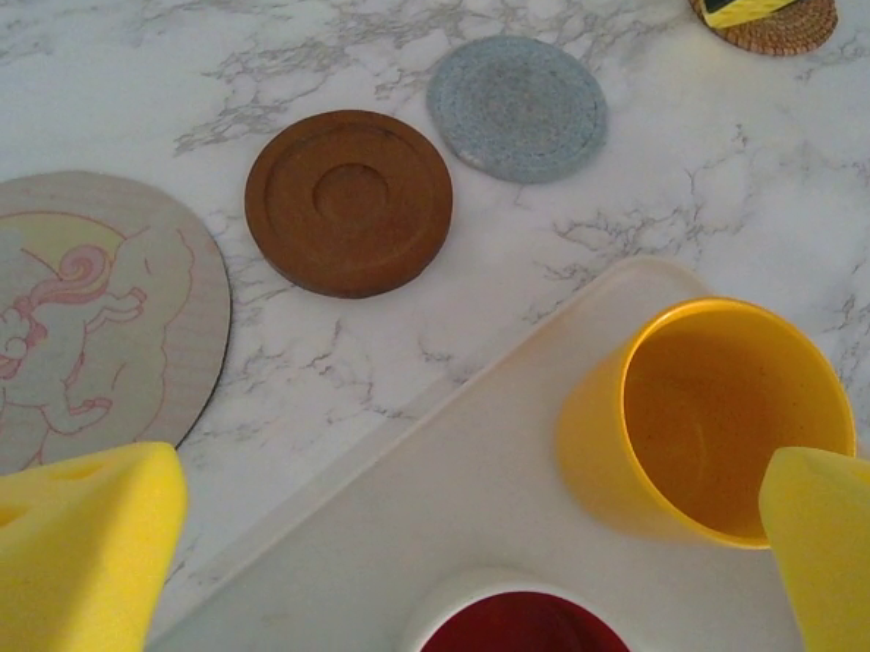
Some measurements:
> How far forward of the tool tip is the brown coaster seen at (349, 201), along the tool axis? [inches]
About 8.7 in along the axis.
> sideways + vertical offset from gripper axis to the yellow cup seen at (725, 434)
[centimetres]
Move 11.2 cm right and 10.5 cm down.
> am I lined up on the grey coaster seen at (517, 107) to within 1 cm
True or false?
false
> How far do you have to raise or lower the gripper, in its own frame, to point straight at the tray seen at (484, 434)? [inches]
It's 4.6 in down.
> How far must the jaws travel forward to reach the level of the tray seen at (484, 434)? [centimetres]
Around 13.5 cm forward.
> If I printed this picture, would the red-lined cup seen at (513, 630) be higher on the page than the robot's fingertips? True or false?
False.
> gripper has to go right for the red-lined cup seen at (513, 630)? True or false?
true
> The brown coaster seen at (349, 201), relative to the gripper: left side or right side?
That's left.
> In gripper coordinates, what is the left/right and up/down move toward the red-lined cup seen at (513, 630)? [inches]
You'd move 0.7 in right and 6.4 in down.
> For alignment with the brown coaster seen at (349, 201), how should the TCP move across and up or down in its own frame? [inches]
Shift 2.7 in left and 1.3 in down.
